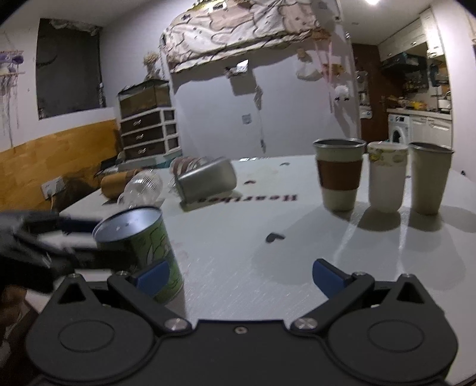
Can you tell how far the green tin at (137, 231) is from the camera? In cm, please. 16.4 cm
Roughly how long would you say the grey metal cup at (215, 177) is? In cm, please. 11.9 cm
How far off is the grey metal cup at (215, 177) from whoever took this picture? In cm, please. 43.1 cm
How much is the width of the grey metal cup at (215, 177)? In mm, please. 63 mm
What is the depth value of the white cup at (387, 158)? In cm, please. 24.5 cm
